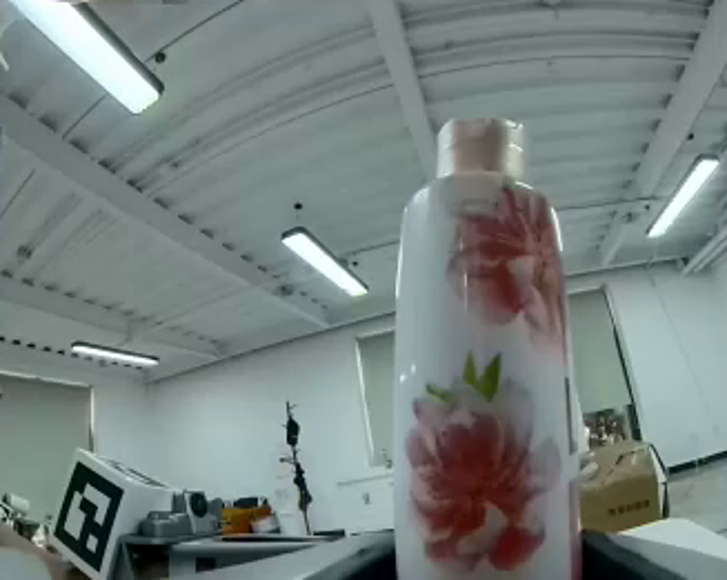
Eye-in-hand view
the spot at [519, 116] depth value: 7 ft
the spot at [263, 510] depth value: 13 ft
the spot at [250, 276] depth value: 11 ft
